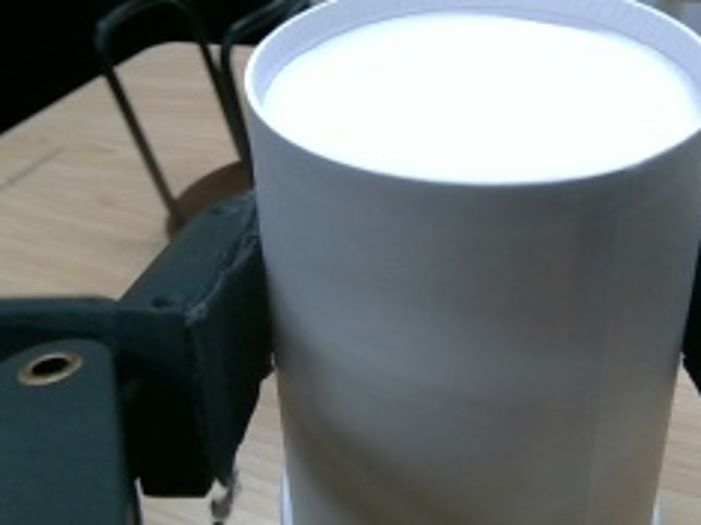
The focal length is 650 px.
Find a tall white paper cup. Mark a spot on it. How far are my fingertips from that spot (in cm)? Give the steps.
Where the fingertips would meet: at (470, 237), depth ≈ 11.2 cm
Tall white paper cup: at (457, 311), depth ≈ 6.1 cm
Forward = object depth - fingertip depth = 6.1 - 11.2 = -5.1 cm
Right of the fingertips ≈ -0.5 cm
Down from the fingertips ≈ 0.4 cm
Straight-line distance = √(forward² + right² + down²) = √((-5.1)² + (-0.5)² + 0.4²) = 5.1 cm
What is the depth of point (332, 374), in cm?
7.2
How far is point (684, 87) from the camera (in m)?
0.068
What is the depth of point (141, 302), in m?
0.067
